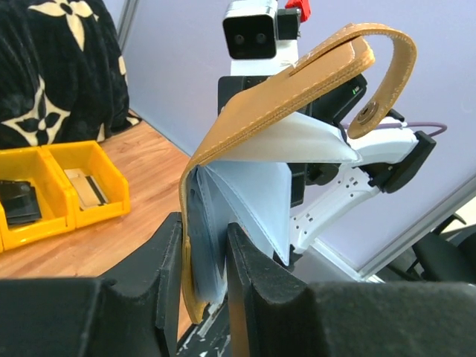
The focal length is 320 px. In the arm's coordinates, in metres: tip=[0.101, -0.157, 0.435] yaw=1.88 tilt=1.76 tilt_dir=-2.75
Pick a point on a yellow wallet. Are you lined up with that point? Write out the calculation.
Yellow wallet: pixel (340, 59)
Spot straight below the gripper: (207, 221)
Error right in the image ~ 0.006 m
Error up in the image ~ -0.006 m (measured in the arm's xy plane; from this camera angle, the point appears above the landing spot)
Image right, in the arm's axes = (cos(yaw), sin(yaw)) = (cos(1.88), sin(1.88)) = (-0.304, 0.953)
Image up, in the arm's axes = (-sin(yaw), cos(yaw)) = (-0.953, -0.304)
Move = error right * image right + error up * image up = 0.006 * (-0.304, 0.953) + (-0.006) * (-0.953, -0.304) = (0.004, 0.008) m
Goal = tip + move = (0.101, -0.157) + (0.004, 0.008) = (0.105, -0.149) m
Distance to move = sqrt(0.004**2 + 0.008**2) = 0.009 m
Lined up (within 0.02 m)? 0.009 < 0.02, so yes
